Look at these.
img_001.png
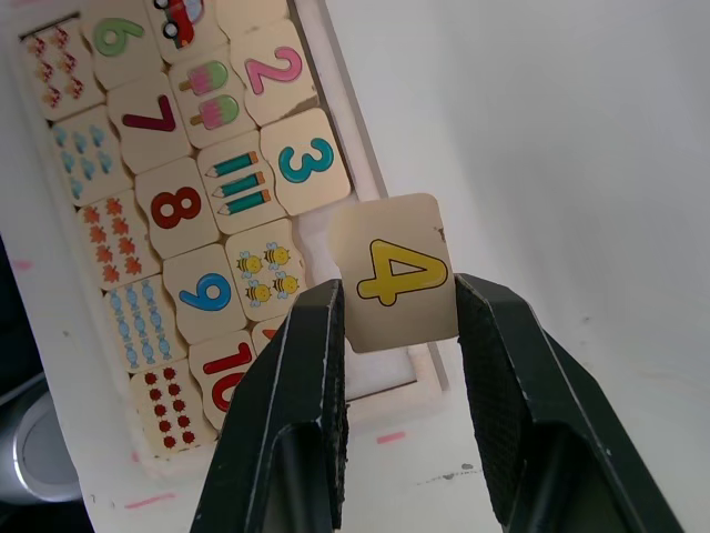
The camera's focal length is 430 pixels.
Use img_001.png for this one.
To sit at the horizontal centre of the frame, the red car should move right.
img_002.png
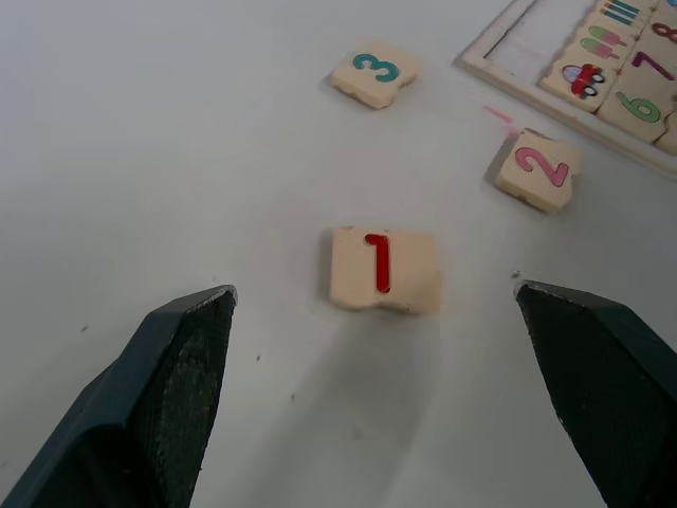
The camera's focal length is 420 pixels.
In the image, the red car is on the right.
